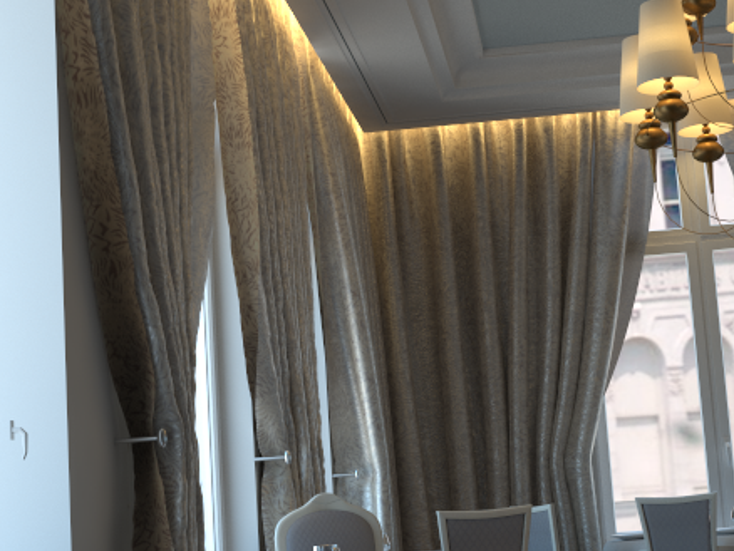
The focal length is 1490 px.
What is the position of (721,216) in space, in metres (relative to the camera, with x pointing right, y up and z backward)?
(4.32, 0.72, -17.93)

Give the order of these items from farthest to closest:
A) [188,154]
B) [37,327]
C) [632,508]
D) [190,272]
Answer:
[632,508] > [188,154] > [190,272] > [37,327]

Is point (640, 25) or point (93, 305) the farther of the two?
point (640, 25)

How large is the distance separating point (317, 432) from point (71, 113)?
3.30 metres

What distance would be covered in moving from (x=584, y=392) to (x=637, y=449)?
705 cm

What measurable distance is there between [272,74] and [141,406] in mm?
3169

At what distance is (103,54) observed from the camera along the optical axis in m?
5.26

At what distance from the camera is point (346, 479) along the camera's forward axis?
1017cm

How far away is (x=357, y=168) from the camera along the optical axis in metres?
11.0

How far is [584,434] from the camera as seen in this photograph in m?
10.8

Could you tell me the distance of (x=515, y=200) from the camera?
11.3m

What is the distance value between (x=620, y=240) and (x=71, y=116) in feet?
21.5

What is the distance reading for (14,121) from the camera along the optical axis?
517cm

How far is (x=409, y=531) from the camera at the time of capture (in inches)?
432

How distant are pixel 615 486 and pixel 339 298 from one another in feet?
28.4

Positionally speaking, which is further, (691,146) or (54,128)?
(691,146)

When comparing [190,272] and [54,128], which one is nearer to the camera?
[54,128]

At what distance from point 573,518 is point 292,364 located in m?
3.78

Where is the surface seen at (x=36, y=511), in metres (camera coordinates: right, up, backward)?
(-1.09, -0.78, -4.95)

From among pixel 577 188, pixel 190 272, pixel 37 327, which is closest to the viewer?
pixel 37 327

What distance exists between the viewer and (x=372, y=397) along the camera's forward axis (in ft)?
32.4

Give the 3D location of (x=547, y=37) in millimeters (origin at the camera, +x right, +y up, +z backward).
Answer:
(1259, 1661, -10331)

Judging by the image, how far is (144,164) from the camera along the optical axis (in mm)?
5446
